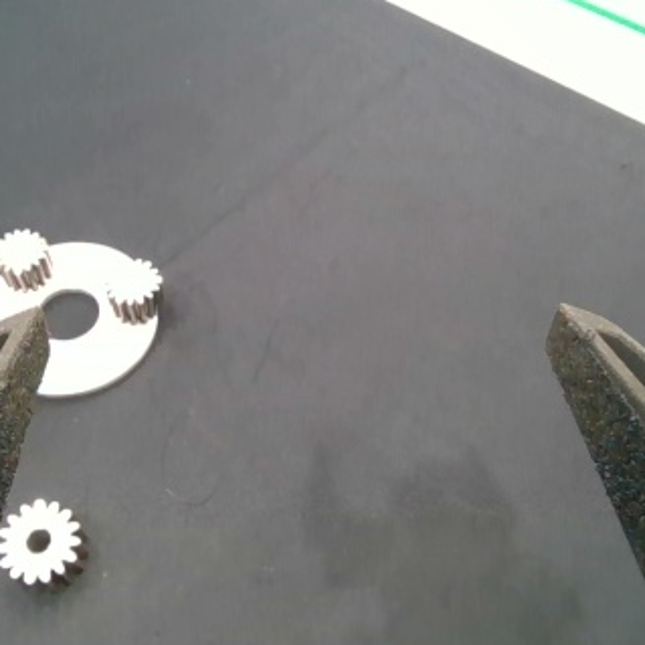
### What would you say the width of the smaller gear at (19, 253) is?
3.9 cm

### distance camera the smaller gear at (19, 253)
50.4 cm

